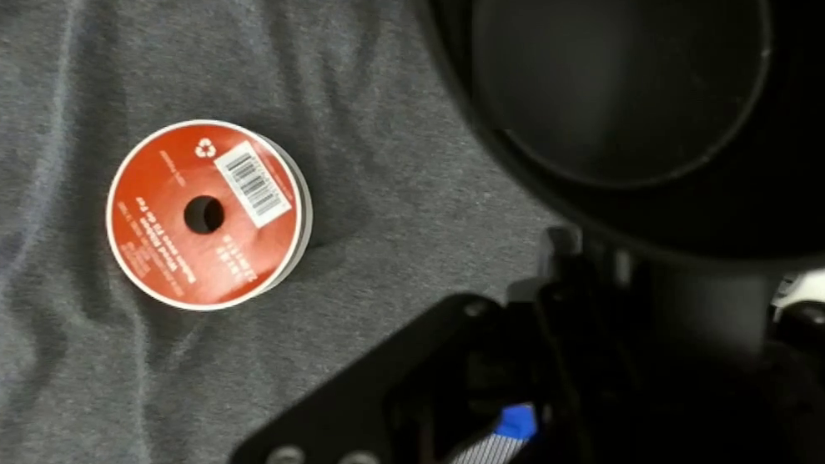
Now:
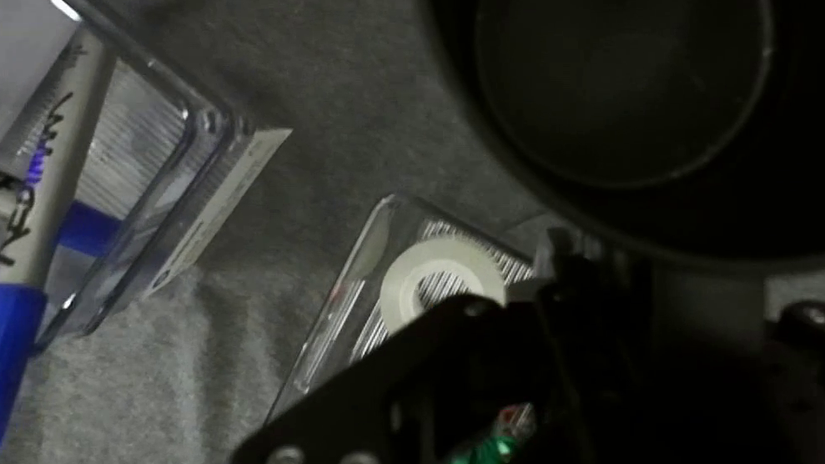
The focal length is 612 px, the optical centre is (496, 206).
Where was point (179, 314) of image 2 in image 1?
out of view
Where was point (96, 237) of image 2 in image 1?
out of view
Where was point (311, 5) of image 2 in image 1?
out of view
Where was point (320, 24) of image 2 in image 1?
out of view
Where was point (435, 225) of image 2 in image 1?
out of view
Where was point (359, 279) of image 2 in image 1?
out of view
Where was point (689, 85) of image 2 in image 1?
moved
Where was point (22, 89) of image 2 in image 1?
out of view
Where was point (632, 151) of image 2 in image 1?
moved
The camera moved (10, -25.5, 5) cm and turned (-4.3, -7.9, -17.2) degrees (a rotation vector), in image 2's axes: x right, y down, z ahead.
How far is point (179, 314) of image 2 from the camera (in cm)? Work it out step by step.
Match in image 1: out of view, so can't triangulate
Estimated depth ≈ 29.2 cm
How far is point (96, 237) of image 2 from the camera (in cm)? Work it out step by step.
Match in image 1: out of view, so can't triangulate
Estimated depth ≈ 23.0 cm
